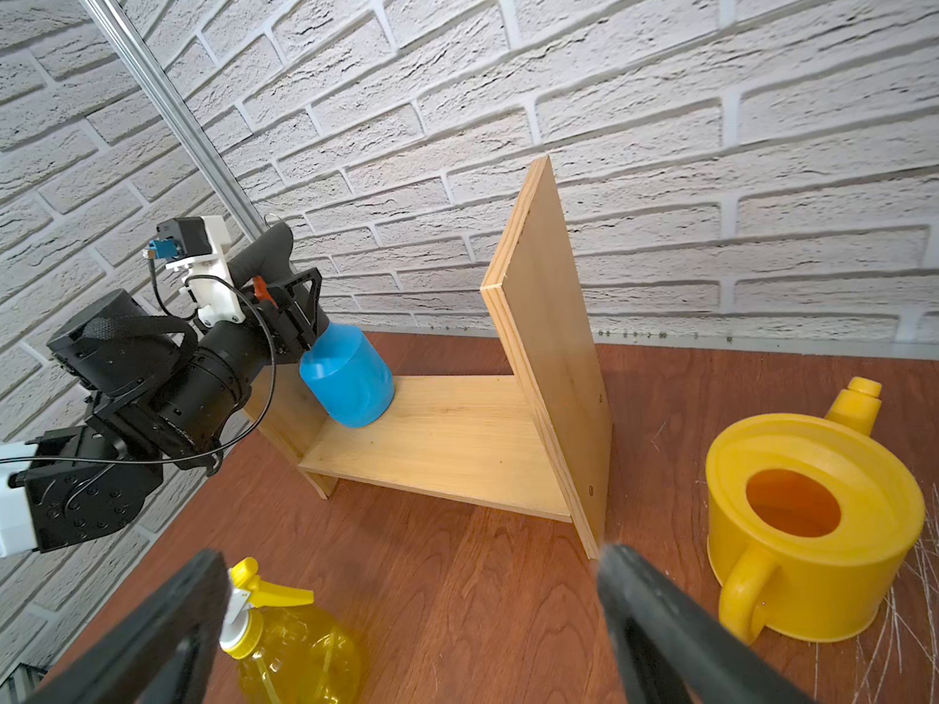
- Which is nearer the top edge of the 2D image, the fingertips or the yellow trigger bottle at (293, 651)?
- the fingertips
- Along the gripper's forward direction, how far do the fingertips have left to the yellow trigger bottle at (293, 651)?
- ~0.132 m
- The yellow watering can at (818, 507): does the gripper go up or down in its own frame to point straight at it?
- down
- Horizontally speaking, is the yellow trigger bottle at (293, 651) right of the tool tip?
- no
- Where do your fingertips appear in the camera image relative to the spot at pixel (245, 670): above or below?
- above
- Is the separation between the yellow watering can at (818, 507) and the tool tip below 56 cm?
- yes
